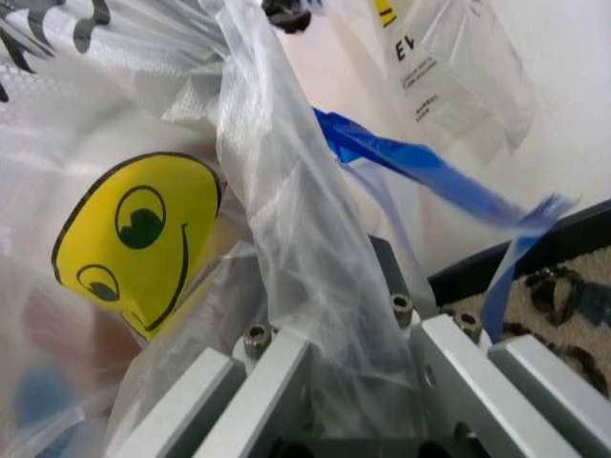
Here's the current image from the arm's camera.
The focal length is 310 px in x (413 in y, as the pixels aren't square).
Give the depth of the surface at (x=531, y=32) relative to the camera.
Roughly 12.1 inches.

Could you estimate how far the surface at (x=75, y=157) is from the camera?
4.9 inches or so.

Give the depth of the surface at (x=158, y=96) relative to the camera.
I'd estimate 4.6 inches.

